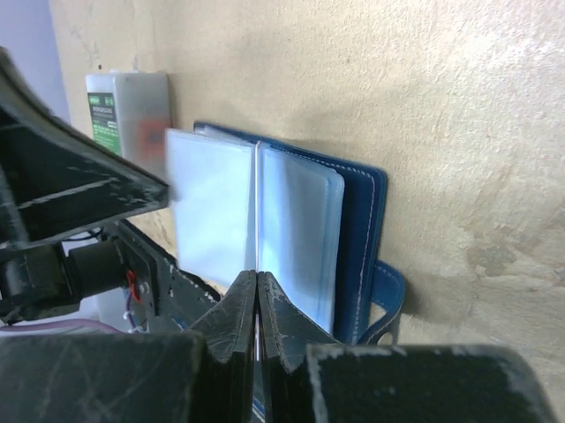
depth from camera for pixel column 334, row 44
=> 0.165 m.
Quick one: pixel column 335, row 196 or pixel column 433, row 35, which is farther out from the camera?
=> Pixel column 335, row 196.
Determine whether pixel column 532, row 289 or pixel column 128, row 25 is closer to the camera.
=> Pixel column 532, row 289.
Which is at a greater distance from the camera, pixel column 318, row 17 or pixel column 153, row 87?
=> Pixel column 153, row 87.
